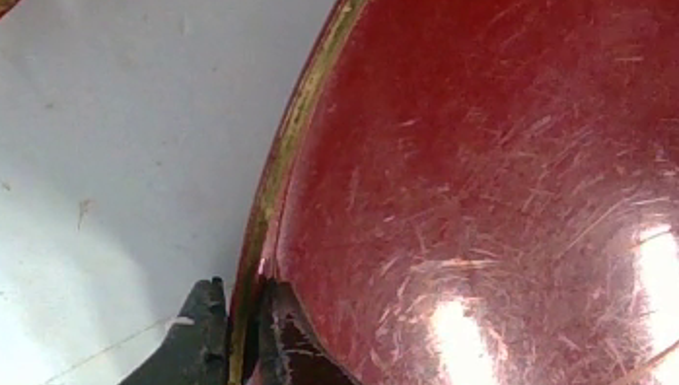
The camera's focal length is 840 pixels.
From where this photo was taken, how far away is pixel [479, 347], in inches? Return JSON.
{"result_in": 6.6}
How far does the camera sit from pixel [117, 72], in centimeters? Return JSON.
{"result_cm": 12.9}
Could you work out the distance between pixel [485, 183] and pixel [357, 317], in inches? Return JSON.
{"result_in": 1.3}
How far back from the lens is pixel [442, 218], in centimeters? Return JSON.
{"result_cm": 15.1}
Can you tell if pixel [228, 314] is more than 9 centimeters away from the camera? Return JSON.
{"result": true}
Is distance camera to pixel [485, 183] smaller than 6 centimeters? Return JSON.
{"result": false}
